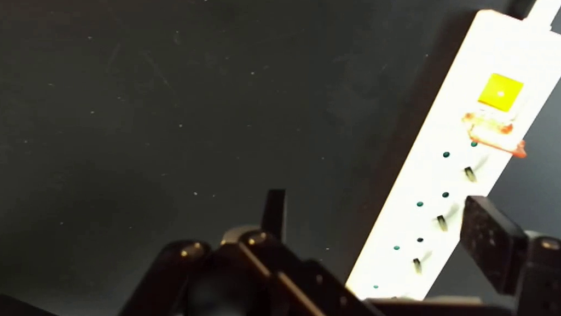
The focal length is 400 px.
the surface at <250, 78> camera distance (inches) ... 11.5
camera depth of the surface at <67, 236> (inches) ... 14.9
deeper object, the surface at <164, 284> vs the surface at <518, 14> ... surface at <518, 14>
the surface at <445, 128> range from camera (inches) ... 9.9
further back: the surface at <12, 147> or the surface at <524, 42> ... surface at <12, 147>
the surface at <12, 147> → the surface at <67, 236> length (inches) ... 3.6
